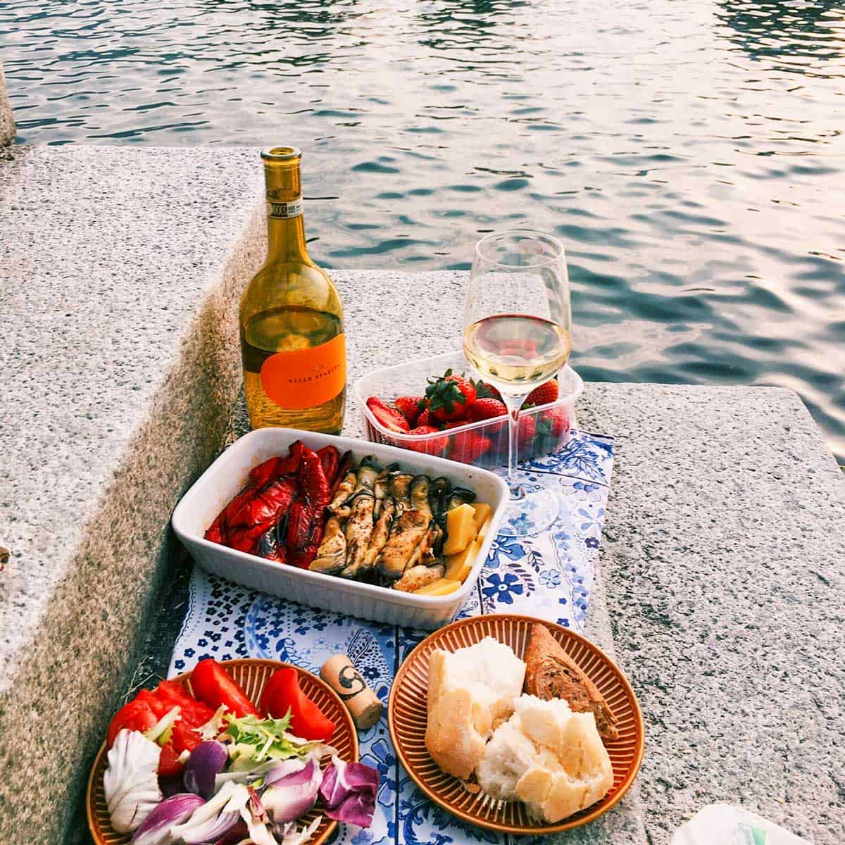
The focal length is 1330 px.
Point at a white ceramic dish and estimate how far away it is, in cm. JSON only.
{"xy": [320, 583], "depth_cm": 100.7}
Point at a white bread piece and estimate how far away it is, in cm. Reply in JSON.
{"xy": [469, 701], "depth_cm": 90.7}
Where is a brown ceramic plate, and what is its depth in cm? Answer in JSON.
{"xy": [516, 639], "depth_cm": 100.4}
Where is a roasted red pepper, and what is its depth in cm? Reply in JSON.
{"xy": [308, 511], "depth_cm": 107.3}
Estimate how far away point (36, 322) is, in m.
1.17
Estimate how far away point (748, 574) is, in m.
1.17
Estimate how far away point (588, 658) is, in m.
0.99
